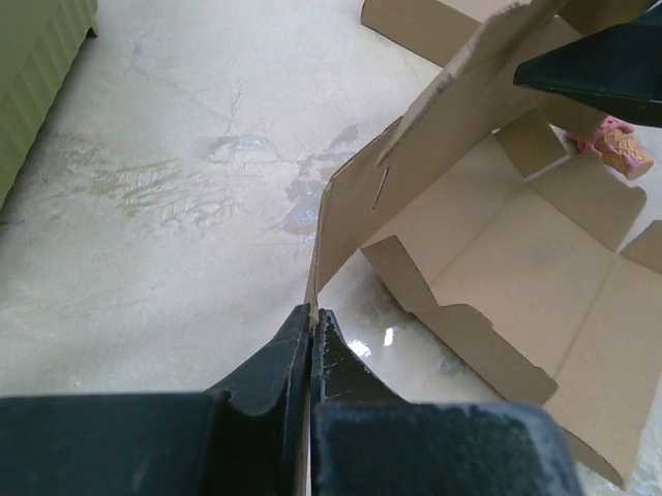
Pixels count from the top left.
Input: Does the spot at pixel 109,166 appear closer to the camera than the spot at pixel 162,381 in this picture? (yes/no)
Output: No
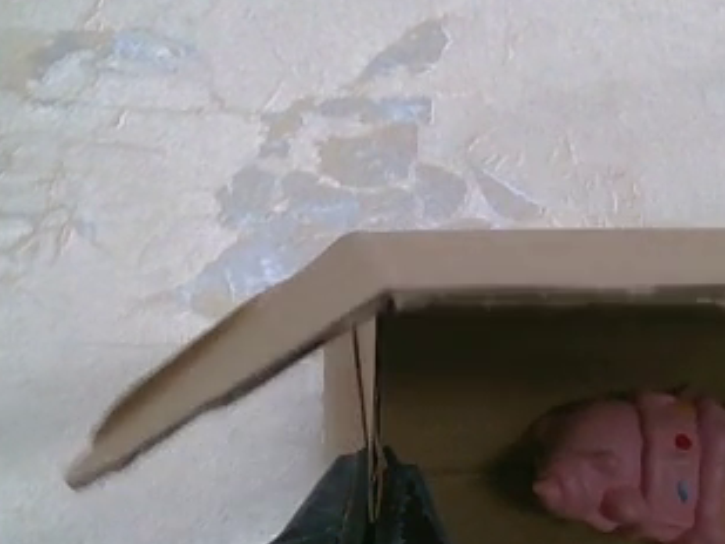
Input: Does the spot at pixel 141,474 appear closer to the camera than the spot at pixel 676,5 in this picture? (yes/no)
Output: Yes
